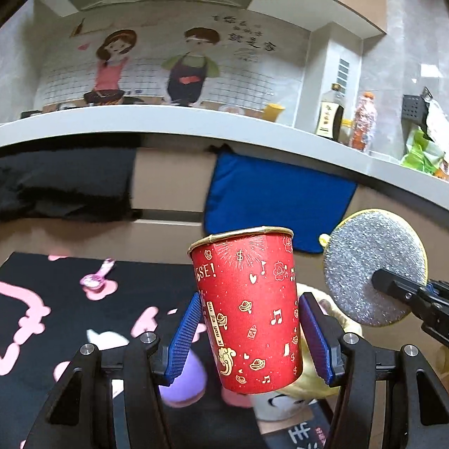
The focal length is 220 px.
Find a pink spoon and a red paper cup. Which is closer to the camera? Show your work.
Pink spoon: pixel (98, 277), depth ≈ 34.8 cm
Red paper cup: pixel (253, 310), depth ≈ 9.2 cm
Comparison: 9.2 < 34.8
Closer to the camera: red paper cup
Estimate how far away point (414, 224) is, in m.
0.37
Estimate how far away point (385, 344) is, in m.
0.41
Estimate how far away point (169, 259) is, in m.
0.47
